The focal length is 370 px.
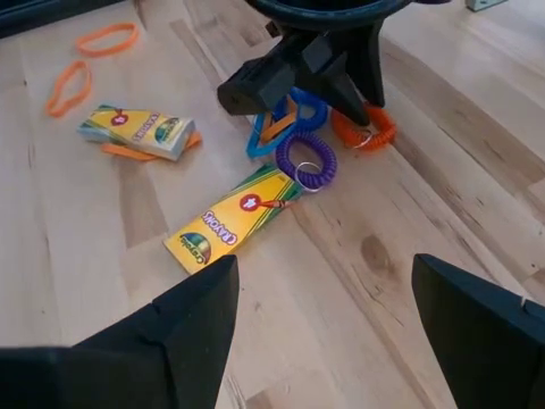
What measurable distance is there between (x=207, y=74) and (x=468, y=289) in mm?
342

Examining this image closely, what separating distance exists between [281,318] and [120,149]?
0.194 metres

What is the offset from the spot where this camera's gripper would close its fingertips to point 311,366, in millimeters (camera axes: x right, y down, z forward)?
(4, 74, 98)

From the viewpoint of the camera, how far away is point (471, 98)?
306 millimetres

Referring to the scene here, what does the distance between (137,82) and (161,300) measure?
347 mm

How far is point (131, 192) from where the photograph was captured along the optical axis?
29.5 centimetres

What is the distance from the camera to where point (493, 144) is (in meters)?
0.276

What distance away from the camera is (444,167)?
27.0 centimetres

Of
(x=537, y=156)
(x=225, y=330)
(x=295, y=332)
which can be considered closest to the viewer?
(x=225, y=330)

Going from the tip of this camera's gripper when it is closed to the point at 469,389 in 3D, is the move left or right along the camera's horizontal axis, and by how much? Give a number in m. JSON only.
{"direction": "right", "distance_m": 0.024}

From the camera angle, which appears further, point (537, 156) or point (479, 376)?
point (537, 156)

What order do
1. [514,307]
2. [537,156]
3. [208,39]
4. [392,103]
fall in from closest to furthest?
[514,307], [537,156], [392,103], [208,39]

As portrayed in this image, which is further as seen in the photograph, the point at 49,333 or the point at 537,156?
the point at 537,156

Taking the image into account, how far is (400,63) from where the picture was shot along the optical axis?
34.3 centimetres

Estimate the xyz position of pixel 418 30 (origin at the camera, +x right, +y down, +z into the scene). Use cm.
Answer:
(15.1, -18.1, 36.8)

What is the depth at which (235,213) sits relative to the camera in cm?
25.6

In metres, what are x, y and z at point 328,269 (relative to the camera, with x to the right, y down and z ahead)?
(0.037, 0.042, 0.237)

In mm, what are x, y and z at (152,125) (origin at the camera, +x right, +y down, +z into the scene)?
(-99, -66, 311)

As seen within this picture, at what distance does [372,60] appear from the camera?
11.04 inches

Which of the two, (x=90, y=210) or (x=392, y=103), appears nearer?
(x=90, y=210)

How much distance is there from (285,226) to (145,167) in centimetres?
13.1

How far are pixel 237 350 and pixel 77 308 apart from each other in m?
0.111

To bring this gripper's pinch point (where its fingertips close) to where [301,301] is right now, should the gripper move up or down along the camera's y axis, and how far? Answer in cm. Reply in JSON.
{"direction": "down", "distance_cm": 4.2}

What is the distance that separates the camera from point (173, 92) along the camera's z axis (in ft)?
1.173

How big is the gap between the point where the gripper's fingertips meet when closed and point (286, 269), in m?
0.136

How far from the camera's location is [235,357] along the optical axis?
215mm

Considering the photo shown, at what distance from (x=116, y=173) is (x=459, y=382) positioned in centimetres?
29.2
